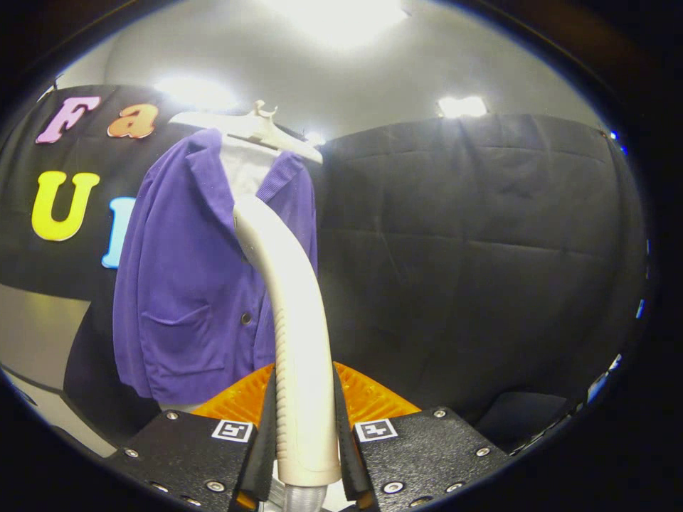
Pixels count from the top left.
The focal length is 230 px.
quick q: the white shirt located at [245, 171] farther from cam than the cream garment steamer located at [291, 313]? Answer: yes
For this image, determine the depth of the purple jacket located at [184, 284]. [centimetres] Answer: 30.6 cm
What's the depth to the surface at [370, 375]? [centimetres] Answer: 76.9 cm
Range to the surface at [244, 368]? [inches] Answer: 14.5 in
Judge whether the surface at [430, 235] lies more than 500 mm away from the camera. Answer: yes
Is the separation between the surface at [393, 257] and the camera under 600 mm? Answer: no
